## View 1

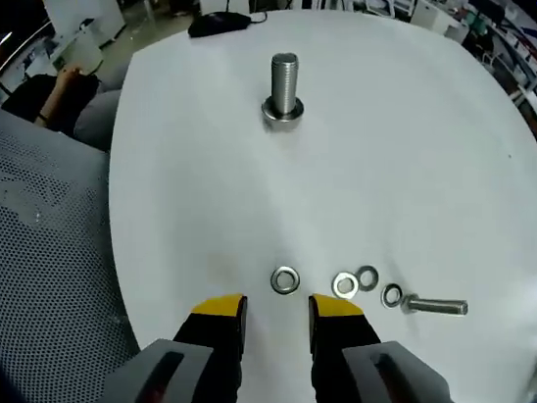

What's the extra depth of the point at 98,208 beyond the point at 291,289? 2.5cm
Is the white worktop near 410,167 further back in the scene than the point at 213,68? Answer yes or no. no
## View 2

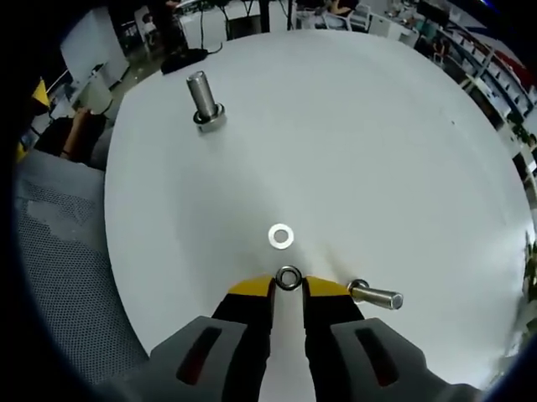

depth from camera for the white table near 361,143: 17.0cm
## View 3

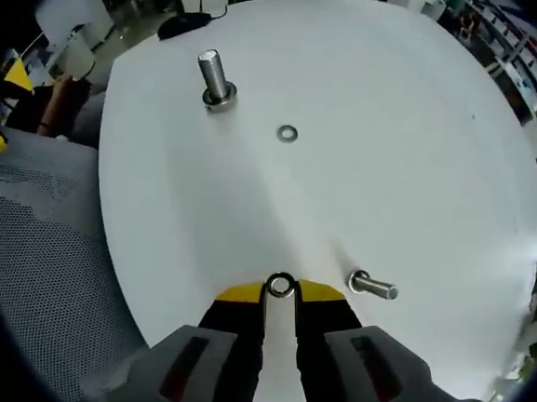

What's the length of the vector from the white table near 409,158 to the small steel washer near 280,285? 18.3cm
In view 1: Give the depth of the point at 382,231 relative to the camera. 13.9cm
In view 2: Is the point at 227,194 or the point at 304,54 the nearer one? the point at 227,194
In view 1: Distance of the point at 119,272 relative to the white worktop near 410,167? 27.3cm
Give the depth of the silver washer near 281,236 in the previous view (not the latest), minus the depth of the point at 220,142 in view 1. -3.5cm
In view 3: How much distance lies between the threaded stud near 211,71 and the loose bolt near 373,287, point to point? 21.2cm
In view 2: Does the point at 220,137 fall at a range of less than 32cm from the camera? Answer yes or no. yes
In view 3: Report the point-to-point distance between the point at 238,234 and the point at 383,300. 14.6cm
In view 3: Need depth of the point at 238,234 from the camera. 16.0cm
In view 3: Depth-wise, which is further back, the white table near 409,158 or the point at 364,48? the point at 364,48
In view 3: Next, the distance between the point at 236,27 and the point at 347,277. 40.0cm
